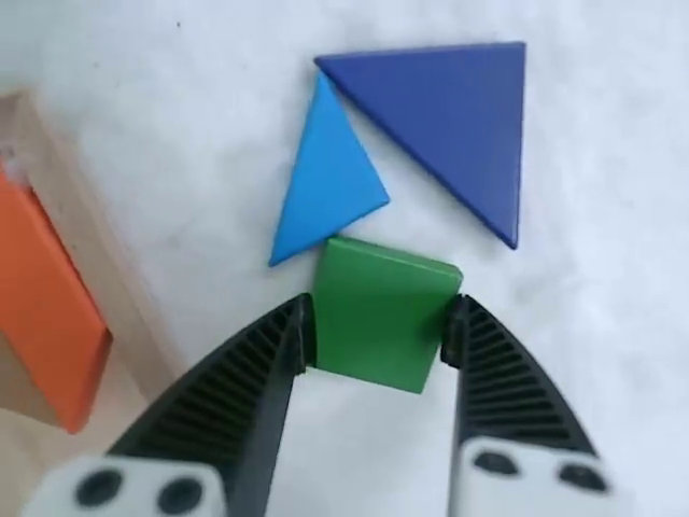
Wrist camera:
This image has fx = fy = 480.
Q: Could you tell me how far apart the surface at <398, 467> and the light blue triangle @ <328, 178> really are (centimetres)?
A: 8.7 centimetres
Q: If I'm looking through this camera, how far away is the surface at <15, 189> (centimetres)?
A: 12.1 centimetres
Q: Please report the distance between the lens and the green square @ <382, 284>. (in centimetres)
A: 12.4 centimetres
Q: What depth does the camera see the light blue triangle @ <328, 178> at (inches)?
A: 4.6 inches
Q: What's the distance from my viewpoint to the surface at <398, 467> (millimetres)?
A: 143 millimetres
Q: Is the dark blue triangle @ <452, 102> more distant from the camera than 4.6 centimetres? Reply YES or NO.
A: YES
